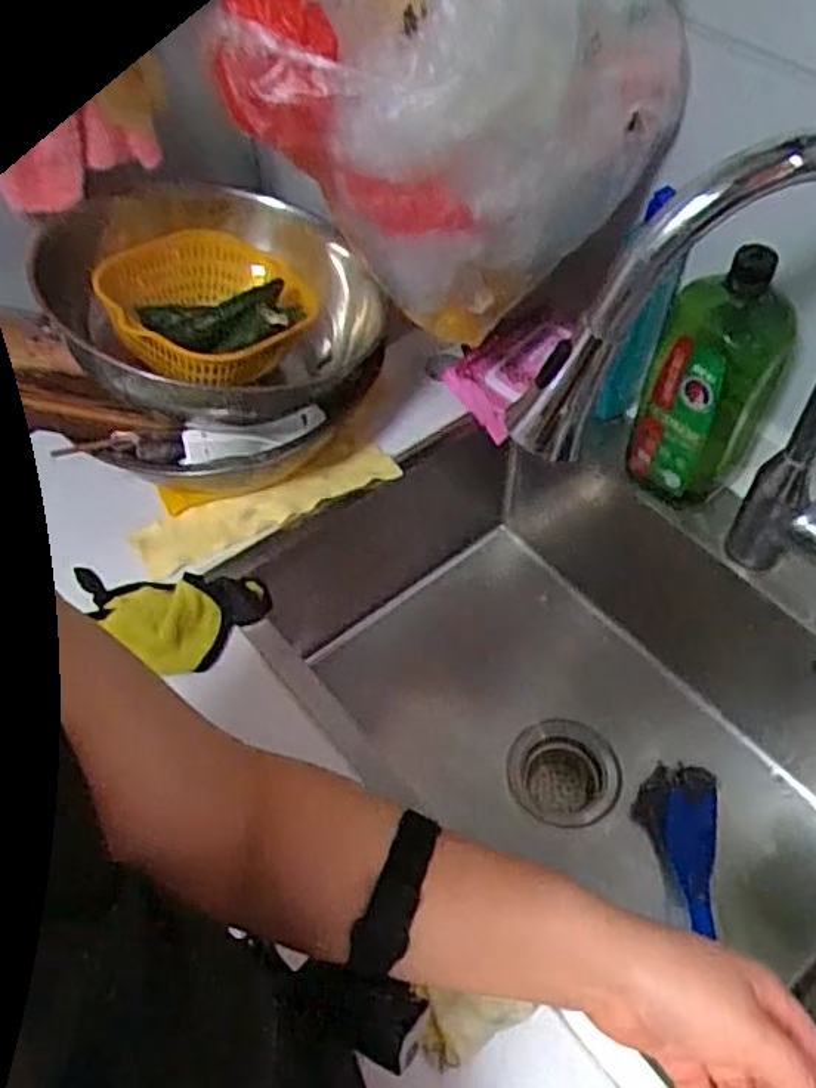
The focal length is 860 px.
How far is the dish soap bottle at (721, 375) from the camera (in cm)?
73.7
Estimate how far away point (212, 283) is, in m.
0.755
